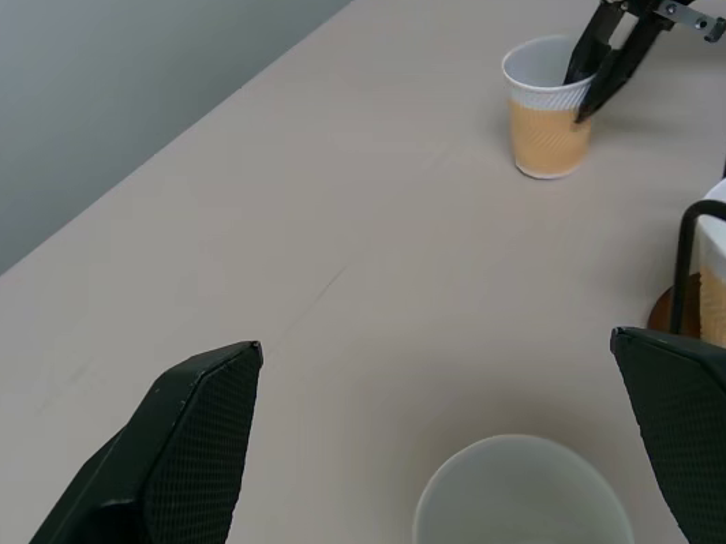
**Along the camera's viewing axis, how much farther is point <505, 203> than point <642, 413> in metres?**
About 0.312 m further away.

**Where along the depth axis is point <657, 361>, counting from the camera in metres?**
Point <657, 361> sits about 0.086 m away.

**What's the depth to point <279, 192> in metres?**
Its depth is about 0.502 m.

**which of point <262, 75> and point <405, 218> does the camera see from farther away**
Point <262, 75> is farther.

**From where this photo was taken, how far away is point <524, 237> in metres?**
Looks like 0.376 m.

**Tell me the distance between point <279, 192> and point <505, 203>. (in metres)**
Roughly 0.210 m.

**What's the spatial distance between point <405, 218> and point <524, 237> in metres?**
Somewhere around 0.096 m.

